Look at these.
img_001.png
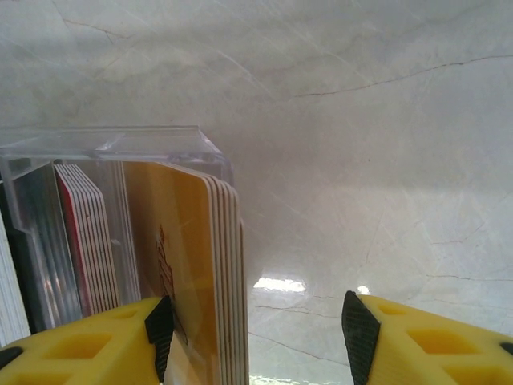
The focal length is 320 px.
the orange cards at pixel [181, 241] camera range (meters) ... 0.079
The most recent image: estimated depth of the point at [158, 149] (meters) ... 0.133
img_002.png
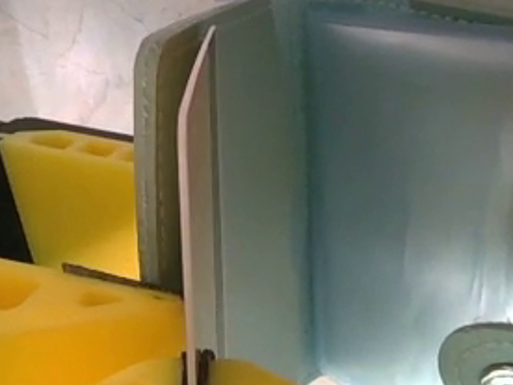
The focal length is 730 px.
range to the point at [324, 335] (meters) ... 0.181
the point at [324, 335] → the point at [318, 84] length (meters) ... 0.062
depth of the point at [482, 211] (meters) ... 0.141
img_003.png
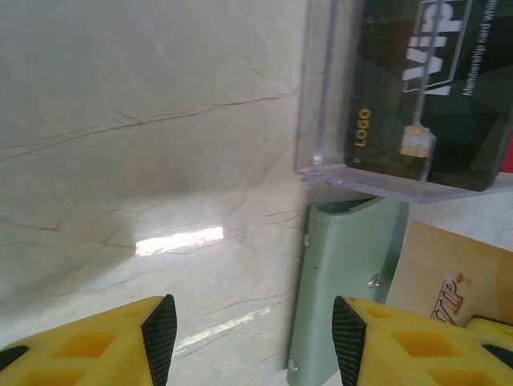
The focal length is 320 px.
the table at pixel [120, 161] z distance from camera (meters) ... 0.095
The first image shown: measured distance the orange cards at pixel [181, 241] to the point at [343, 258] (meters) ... 0.087
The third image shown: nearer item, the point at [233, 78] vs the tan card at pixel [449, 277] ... point at [233, 78]
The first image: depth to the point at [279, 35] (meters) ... 0.118
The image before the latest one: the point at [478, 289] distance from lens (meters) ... 0.148
